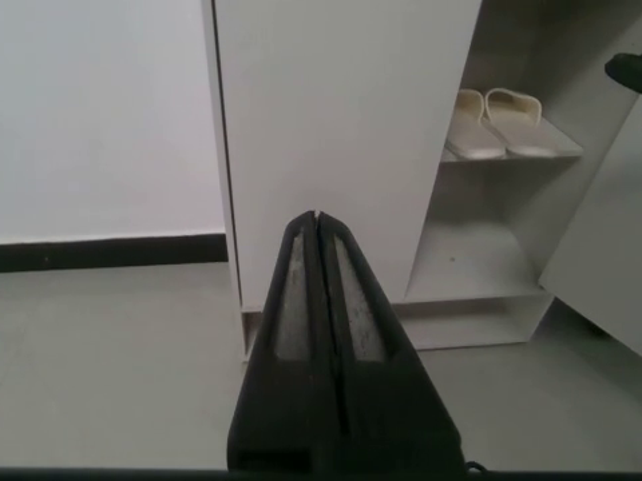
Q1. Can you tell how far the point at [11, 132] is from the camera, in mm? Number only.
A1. 677

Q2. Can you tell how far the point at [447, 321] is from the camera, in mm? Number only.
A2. 794

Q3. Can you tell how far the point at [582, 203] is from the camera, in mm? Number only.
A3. 611

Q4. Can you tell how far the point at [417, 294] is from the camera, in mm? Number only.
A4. 682

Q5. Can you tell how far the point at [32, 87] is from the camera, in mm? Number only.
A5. 640

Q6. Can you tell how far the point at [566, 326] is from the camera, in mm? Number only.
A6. 839

